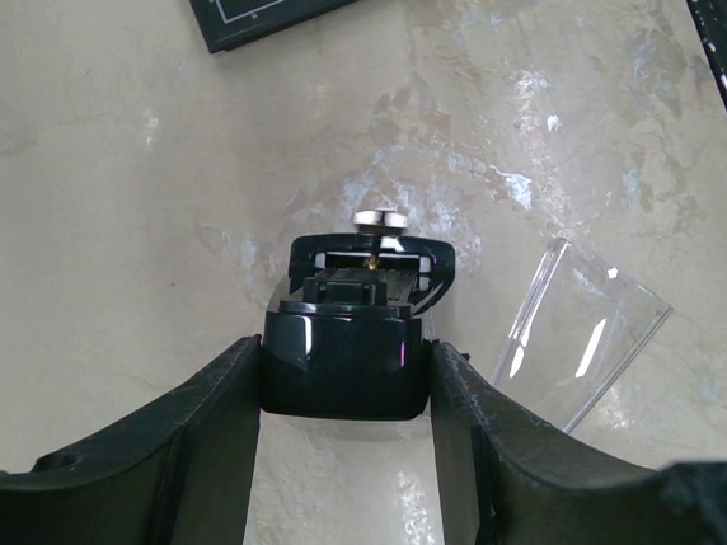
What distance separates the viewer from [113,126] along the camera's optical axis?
34.7 centimetres

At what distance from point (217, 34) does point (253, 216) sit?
4.39 inches

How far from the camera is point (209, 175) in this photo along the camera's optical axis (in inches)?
13.43

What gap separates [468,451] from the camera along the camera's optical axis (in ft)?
0.291

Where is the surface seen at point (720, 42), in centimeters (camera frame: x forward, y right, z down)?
(33.6, 22.6, -14.6)

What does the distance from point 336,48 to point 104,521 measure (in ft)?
1.100

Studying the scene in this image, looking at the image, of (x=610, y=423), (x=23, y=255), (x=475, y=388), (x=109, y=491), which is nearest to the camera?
(x=109, y=491)

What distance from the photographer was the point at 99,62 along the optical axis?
0.352m

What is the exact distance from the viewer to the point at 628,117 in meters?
0.335

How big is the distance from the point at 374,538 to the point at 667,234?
0.251 meters

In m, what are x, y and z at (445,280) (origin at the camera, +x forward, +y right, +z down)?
(0.257, 0.039, 0.004)

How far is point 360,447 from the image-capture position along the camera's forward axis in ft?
1.050

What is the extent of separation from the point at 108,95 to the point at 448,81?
0.711ft

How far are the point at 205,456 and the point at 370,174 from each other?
26.4 centimetres

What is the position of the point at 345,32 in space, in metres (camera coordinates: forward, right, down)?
(0.348, -0.012, -0.154)

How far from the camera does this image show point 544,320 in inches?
12.75

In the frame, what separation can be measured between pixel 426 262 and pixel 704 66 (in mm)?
240

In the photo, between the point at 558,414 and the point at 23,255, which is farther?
the point at 23,255

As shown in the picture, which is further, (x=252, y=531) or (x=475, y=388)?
(x=252, y=531)

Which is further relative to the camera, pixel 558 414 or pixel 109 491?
pixel 558 414

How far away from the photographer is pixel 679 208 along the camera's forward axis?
1.076 ft

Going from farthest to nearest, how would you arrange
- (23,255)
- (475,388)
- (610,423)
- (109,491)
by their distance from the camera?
(23,255) > (610,423) > (475,388) > (109,491)

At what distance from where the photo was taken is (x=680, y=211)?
0.328 m
